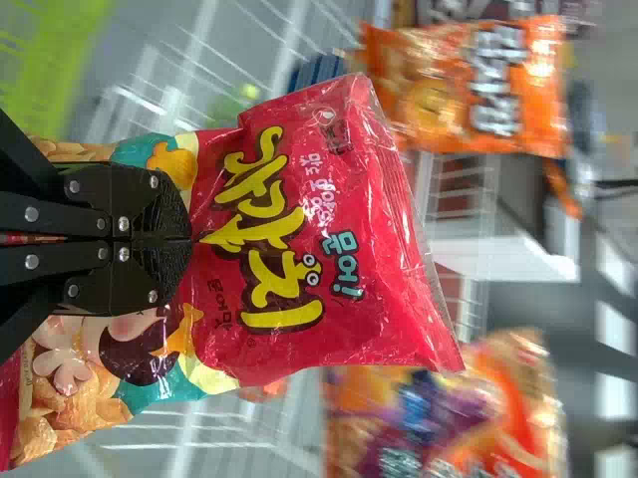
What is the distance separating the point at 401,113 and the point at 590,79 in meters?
1.74

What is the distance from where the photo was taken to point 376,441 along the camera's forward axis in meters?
0.36

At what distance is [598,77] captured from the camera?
167.1cm

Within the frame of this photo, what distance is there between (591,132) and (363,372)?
5.195 feet

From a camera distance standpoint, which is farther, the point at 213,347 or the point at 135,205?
the point at 213,347

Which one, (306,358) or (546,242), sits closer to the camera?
(306,358)

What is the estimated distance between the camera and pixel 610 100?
1753mm

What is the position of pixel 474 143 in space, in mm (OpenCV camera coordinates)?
(170, -105, 443)

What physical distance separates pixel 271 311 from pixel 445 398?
247mm

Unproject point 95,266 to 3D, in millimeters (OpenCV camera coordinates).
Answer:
(-67, 9, 115)

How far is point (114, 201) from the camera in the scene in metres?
0.12

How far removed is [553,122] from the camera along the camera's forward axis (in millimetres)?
429

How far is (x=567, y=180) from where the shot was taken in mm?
1358

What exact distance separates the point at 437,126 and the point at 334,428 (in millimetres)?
331

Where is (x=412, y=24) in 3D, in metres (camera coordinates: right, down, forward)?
(0.108, -0.261, 0.477)

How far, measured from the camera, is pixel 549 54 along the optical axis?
16.99 inches

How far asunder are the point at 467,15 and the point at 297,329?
1.482 feet

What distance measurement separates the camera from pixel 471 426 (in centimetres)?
34.5

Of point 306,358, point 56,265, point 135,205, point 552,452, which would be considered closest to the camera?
point 56,265

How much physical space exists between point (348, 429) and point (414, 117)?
0.33 metres

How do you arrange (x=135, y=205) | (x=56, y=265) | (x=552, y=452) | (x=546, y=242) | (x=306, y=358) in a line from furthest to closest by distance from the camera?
(x=546, y=242)
(x=552, y=452)
(x=306, y=358)
(x=135, y=205)
(x=56, y=265)

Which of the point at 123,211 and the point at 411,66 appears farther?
the point at 411,66

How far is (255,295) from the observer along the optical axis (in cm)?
17.6
